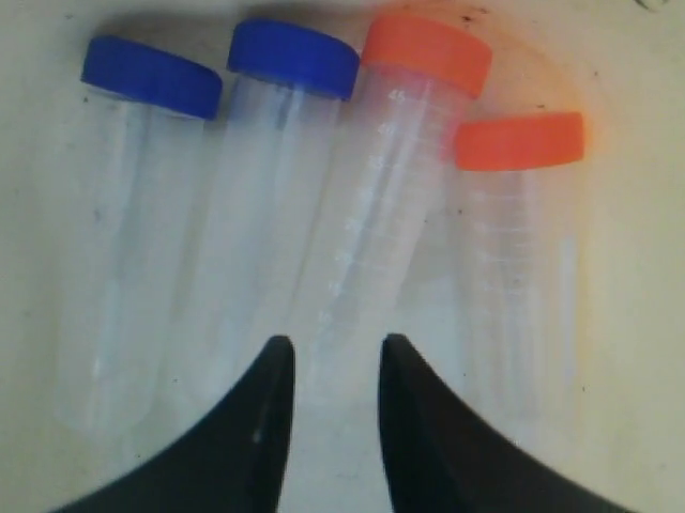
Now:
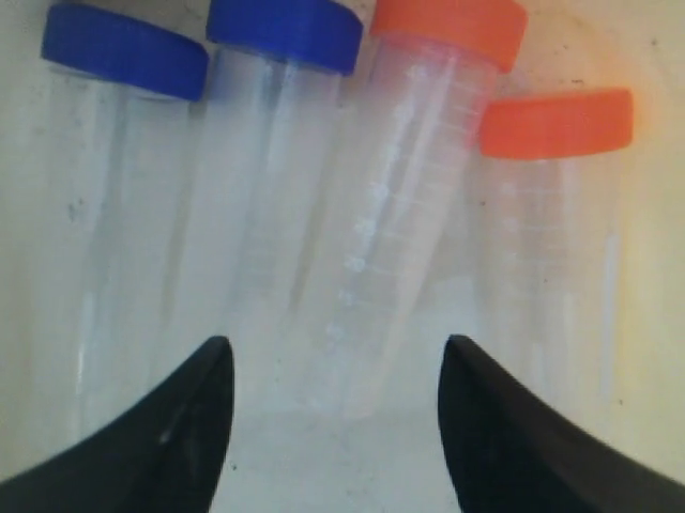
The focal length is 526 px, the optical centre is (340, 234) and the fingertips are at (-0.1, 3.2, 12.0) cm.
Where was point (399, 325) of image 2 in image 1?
[384, 314]
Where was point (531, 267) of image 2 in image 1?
[500, 265]
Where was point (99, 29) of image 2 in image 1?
[133, 59]
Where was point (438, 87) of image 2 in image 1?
[417, 108]
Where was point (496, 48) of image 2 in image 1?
[465, 78]
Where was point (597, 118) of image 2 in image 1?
[552, 136]
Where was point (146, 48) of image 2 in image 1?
[172, 75]
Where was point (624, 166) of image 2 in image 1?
[579, 176]
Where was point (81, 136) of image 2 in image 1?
[110, 150]
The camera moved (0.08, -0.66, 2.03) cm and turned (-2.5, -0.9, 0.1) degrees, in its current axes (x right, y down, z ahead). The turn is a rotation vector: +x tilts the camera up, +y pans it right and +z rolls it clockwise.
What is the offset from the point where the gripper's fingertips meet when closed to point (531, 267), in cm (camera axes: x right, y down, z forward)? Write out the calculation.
Match in image 1: (500, 265)
Lens distortion: small
With the camera's turn undone = (500, 265) rotated by (2.5, 0.9, -0.1) degrees = (509, 242)
Disparity in y = 242 − 267 = -25 px
Pixels from centre = 242 − 234 = 8 px
Depth = (focal length × move down − pixels from centre × move ahead) / disparity = (526 × (-0.66) − 8 × 2.03) / (-25) = (-347.16 − 16.24) / (-25) = -363.4 / (-25) = 14.5 cm
Right of the camera = (x − centre x) × depth / focal length = (531 − 340) × 14.5 / 526 = 5.3 cm
Down from the camera = (y − centre y) × depth / focal length = (267 − 234) × 14.5 / 526 = 0.9 cm
Offset = (right, down, depth) − fingertips = (5.3, 0.9, 14.5) − (-0.1, 3.2, 12.0) = (5.4, -2.3, 2.5) cm
Would closing now pinch that exact spot? no
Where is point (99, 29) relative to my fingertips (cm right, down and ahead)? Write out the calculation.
Match in image 1: (133, 59)
Lens distortion: small
With the camera's turn undone = (133, 59) rotated by (2.5, 0.9, -0.1) degrees = (139, 35)
Disparity in x = 139 − 99 = 40 px
Pixels from centre = 139 − 340 = -201 px
Depth = (focal length × move right − pixels from centre × move ahead) / disparity = (526 × 0.08 − (-201) × 2.03) / 40 = (42.08 − (-408.03)) / 40 = 450.11 / 40 = 11.3 cm
Right of the camera = (x − centre x) × depth / focal length = (99 − 340) × 11.3 / 526 = -5.2 cm
Down from the camera = (y − centre y) × depth / focal length = (29 − 234) × 11.3 / 526 = -4.4 cm
Offset = (right, down, depth) − fingertips = (-5.2, -4.4, 11.3) − (-0.1, 3.2, 12.0) = (-5.1, -7.6, -0.7) cm
Would closing now pinch that exact spot? no
